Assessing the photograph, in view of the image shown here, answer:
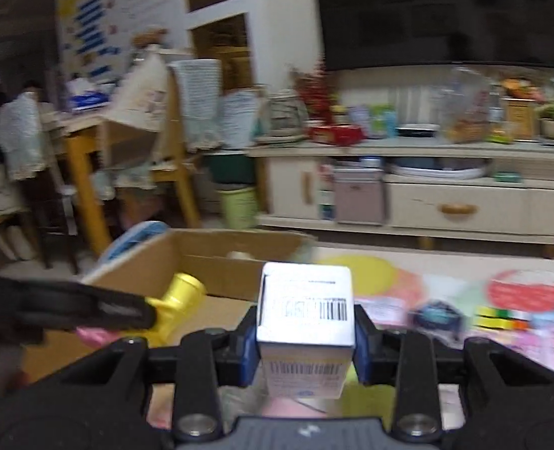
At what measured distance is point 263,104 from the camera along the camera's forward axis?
5.362 ft

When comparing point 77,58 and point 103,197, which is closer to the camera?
point 103,197

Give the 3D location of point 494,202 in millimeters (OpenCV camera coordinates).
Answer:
(756, -79, 1151)

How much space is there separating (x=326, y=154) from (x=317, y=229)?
1.043 feet

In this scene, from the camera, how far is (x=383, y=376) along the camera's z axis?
3.55 inches

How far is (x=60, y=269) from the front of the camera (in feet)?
5.61

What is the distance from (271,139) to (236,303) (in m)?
1.20

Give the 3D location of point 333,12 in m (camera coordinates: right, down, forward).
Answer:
(0.226, -0.926, 1.430)

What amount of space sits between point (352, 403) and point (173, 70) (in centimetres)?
153.8

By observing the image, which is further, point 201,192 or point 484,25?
point 201,192

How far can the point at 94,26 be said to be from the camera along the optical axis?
2.14 meters

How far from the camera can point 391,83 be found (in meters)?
1.47

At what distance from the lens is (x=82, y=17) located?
7.146 ft

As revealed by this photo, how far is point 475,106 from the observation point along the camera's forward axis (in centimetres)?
114.6

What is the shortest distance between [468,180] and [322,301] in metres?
1.28

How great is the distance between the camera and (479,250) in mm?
1251

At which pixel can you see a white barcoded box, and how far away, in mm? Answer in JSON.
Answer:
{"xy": [307, 306], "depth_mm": 116}

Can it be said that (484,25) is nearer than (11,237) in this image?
Yes
